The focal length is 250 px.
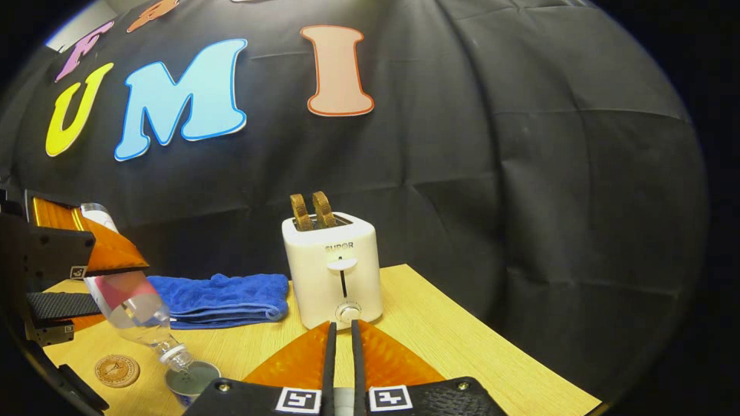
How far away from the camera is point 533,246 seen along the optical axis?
1.335 ft

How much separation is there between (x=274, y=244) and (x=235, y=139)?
0.274 metres

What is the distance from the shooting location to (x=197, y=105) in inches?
15.71

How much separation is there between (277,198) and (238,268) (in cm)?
20.3

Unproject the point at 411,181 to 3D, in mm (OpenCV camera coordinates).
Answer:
(103, -75, 596)

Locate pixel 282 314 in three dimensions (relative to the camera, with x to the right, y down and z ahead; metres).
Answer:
(-0.137, 0.196, 0.345)

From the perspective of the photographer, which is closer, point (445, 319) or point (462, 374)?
point (462, 374)

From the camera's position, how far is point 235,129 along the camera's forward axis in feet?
1.429

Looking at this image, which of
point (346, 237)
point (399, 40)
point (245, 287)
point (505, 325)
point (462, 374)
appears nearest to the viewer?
point (462, 374)

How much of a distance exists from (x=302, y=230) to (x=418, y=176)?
1.113 feet

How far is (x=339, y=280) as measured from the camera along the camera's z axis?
0.305 metres

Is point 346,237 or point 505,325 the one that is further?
point 505,325

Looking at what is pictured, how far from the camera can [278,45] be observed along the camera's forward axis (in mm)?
455

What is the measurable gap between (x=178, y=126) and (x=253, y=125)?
0.180 metres

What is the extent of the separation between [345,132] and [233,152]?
256 millimetres

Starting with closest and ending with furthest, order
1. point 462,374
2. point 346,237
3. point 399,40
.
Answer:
point 462,374 → point 346,237 → point 399,40

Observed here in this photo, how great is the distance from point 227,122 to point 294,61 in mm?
236

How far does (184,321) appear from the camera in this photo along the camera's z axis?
286mm

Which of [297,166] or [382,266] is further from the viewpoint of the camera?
[382,266]

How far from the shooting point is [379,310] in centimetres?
34.0

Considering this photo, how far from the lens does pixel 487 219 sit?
509 mm

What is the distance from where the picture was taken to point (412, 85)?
57.5 centimetres

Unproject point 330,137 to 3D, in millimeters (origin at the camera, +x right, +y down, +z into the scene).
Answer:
(-85, -182, 530)
